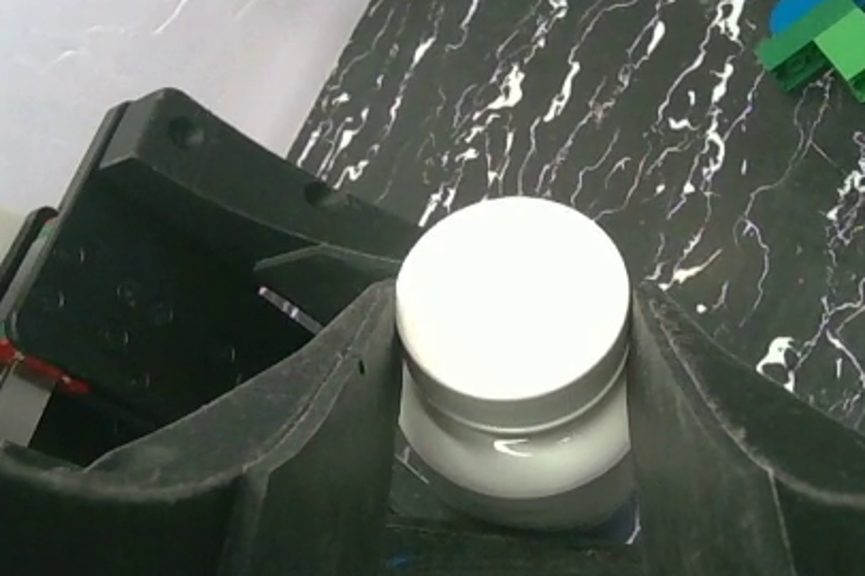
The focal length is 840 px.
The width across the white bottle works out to 3.4 centimeters.
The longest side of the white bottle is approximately 5.9 centimeters.
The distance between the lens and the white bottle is 13.8 centimeters.
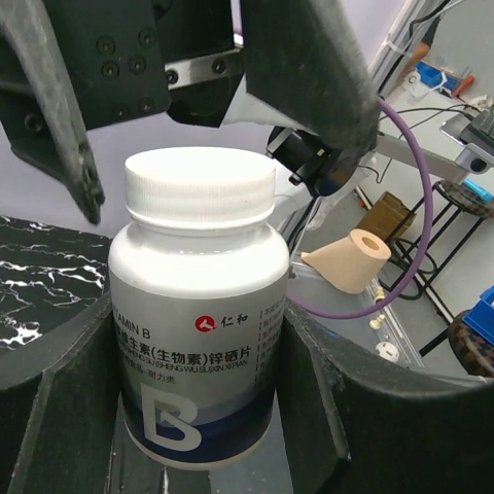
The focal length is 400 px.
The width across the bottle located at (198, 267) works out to 4.5 centimeters.
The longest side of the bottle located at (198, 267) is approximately 9.1 centimeters.
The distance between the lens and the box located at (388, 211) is 269.5 centimeters.
